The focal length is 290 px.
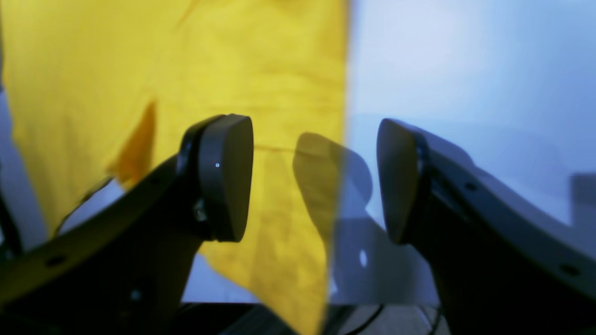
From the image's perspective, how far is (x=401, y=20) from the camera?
0.108 meters

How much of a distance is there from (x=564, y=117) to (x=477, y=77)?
0.095ft

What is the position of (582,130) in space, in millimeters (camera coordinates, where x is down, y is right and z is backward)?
(-11, 88, -83)

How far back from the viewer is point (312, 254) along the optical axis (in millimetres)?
157

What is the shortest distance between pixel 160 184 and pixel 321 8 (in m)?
0.102

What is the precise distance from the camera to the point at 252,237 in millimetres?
181

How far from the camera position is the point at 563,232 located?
91 mm

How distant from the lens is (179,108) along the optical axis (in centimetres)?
21.0

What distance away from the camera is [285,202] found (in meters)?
0.162

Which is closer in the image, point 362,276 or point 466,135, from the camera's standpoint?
point 466,135

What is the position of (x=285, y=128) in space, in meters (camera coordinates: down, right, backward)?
(-0.021, -0.006, -0.153)

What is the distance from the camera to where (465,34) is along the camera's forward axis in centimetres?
9.7

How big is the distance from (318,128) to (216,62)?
0.272 ft

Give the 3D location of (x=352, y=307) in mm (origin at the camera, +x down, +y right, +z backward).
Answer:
(73, 29, -150)

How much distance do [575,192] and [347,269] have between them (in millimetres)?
98

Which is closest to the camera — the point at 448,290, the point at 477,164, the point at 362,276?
the point at 448,290

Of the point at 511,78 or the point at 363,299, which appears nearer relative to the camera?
the point at 511,78

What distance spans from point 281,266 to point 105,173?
24.9 cm

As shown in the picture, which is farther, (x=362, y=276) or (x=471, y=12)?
(x=362, y=276)

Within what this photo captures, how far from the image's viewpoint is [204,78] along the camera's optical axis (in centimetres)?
18.6

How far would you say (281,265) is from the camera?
0.560 feet

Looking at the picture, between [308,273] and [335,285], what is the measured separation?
16 mm

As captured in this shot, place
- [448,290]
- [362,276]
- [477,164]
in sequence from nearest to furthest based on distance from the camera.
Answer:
[448,290] → [477,164] → [362,276]
